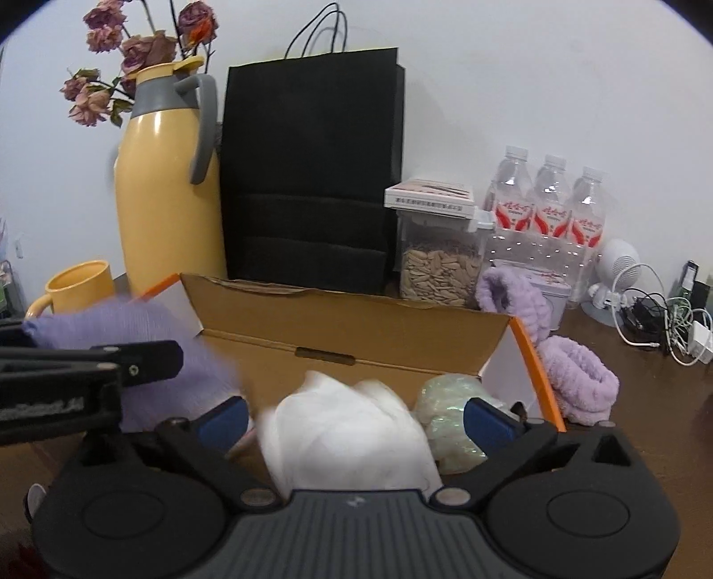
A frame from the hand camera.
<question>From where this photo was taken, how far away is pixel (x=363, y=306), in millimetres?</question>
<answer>288</answer>
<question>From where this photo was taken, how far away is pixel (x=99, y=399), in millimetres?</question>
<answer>81</answer>
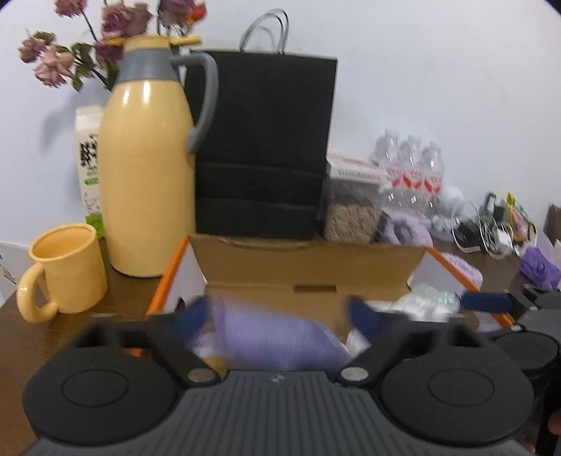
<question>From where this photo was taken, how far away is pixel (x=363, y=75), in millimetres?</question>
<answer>469</answer>
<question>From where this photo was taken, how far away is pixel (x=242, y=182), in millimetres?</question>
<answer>442</answer>
